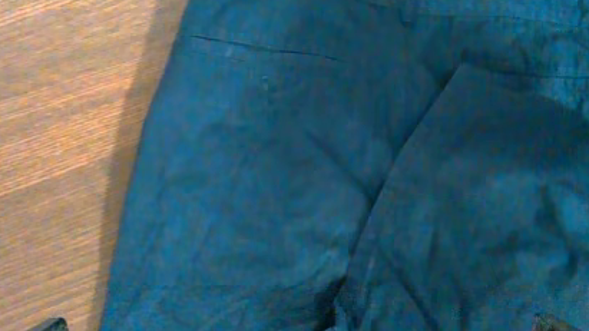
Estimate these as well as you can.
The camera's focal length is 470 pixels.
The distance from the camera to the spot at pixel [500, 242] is 37 cm.
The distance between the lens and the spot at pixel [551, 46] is 40 cm.
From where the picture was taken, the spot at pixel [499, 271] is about 36 cm away.
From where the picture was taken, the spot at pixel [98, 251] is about 34 cm away.
